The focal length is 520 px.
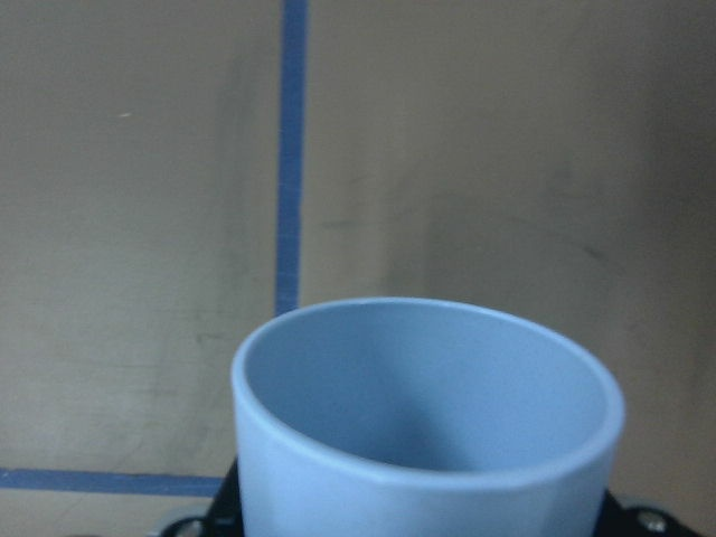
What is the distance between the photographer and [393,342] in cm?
13.9

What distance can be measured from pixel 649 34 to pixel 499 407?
0.173 metres

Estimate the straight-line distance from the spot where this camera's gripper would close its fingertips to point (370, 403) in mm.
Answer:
33

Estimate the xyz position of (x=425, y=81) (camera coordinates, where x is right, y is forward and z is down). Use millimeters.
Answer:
(27, 212, -77)

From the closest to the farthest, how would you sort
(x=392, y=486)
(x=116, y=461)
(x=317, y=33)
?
(x=392, y=486), (x=317, y=33), (x=116, y=461)

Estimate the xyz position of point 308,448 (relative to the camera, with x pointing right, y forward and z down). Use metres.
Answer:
(-0.010, 0.103, 0.035)

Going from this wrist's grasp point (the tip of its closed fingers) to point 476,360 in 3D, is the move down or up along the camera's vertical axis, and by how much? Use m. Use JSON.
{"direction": "up", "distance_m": 0.033}

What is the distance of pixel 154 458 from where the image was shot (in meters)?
0.231

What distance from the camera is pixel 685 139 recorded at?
22.0 cm

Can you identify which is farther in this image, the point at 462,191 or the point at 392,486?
the point at 462,191

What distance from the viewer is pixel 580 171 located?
220mm

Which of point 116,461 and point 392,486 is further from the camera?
point 116,461

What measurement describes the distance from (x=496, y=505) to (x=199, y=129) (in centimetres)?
17.7

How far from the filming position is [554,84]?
8.44 inches

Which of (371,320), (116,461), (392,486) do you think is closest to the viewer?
(392,486)

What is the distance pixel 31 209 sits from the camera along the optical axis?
0.699 ft

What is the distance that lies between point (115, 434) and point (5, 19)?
17.6 cm

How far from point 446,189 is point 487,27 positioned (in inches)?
2.62

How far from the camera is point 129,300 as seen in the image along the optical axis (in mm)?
220

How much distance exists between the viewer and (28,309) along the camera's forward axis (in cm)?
21.9

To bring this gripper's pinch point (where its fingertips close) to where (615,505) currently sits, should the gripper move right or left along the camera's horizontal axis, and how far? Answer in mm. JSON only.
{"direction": "right", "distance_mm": 40}

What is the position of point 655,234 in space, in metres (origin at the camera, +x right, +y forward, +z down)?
(0.129, 0.226, -0.016)

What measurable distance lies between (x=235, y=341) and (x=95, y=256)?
68 mm

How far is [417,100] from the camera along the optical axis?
8.39 inches

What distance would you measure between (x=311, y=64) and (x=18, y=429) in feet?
0.661

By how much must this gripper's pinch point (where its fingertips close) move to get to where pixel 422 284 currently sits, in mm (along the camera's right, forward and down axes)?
(15, 64, -51)

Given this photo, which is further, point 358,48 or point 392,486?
point 358,48
